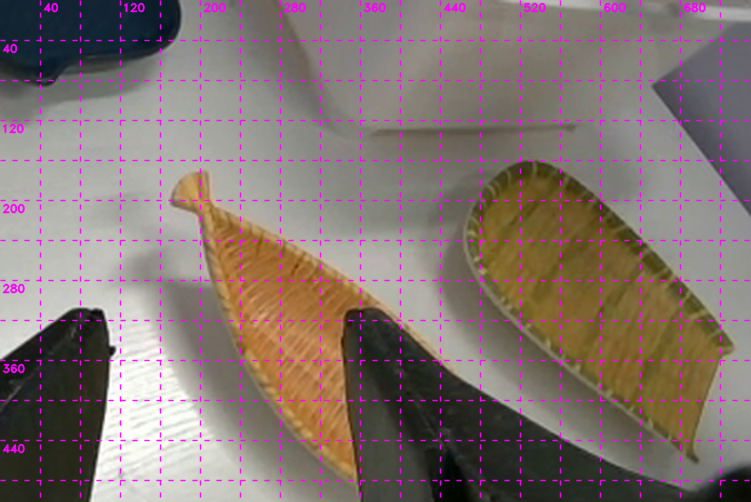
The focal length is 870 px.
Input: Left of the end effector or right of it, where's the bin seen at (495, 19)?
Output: Right
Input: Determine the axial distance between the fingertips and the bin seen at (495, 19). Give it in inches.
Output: 13 inches
